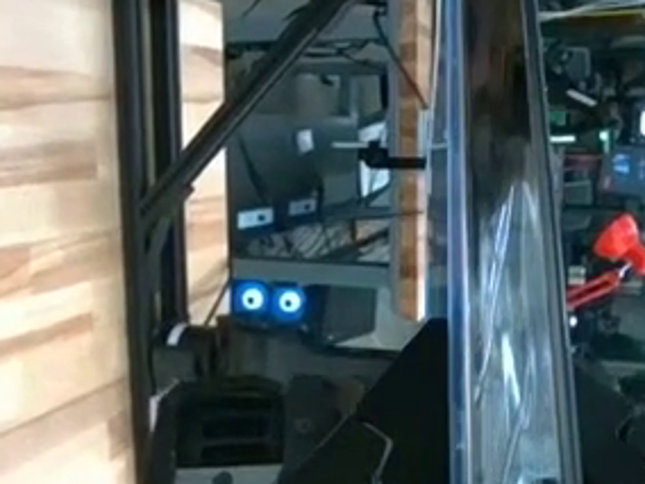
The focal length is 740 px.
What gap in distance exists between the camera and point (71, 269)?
25.60 inches

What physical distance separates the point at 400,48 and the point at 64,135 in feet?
3.566

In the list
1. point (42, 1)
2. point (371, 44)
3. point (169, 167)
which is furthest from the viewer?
point (371, 44)

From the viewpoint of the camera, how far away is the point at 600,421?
71 millimetres

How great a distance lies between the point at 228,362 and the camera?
70.3cm

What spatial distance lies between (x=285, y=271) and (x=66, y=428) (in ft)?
4.273

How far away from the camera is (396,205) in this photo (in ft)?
5.452

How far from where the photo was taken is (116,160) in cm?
69.9

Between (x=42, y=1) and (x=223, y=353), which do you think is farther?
(x=223, y=353)

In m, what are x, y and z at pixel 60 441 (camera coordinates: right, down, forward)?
(-0.214, 0.166, 0.646)

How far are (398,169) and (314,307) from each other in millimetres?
601

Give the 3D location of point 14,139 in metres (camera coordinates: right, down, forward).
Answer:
(-0.228, -0.077, 0.587)

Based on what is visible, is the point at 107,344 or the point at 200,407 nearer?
the point at 200,407

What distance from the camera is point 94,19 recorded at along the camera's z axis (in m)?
0.660

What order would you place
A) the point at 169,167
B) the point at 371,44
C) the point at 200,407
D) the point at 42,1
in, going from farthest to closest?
the point at 371,44 → the point at 169,167 → the point at 42,1 → the point at 200,407

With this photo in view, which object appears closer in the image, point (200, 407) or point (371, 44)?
point (200, 407)

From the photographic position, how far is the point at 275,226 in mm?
2328

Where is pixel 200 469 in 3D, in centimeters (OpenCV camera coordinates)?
(-3.7, 7.1, 24.0)

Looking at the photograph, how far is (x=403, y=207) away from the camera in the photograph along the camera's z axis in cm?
164.5

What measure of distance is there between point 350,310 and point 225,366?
1.546m

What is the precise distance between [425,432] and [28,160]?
58.4cm

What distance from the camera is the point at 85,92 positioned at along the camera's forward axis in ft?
2.144

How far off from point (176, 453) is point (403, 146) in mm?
1433
